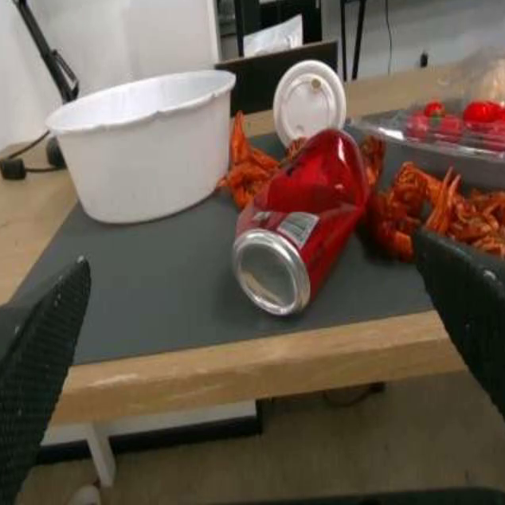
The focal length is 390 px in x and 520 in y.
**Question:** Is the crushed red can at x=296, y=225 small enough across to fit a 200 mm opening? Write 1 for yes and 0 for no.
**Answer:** 1

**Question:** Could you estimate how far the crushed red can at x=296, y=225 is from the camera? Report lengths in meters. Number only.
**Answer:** 0.254

